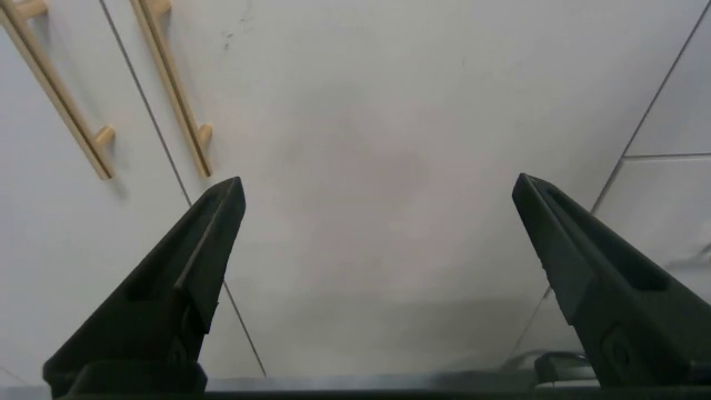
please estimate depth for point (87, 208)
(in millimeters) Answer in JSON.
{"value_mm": 340}
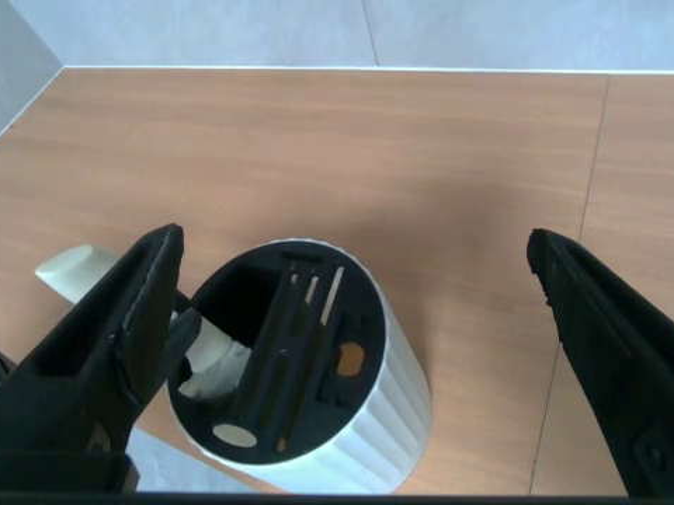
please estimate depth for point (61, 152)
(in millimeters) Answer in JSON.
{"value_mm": 851}
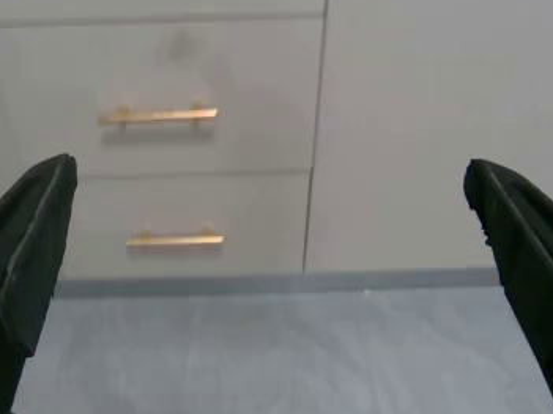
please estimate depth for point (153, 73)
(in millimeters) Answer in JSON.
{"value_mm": 616}
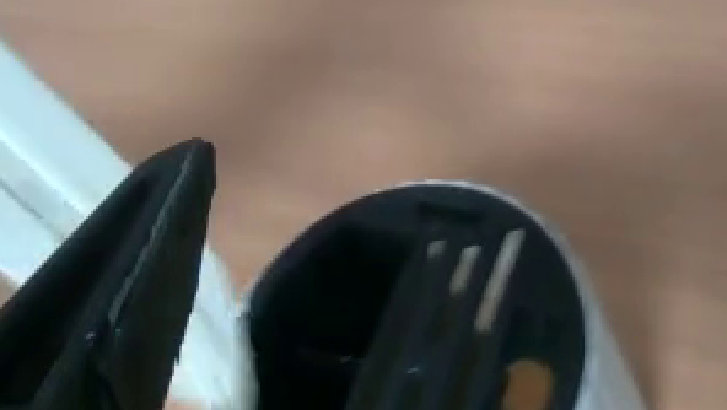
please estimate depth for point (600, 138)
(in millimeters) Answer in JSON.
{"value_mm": 536}
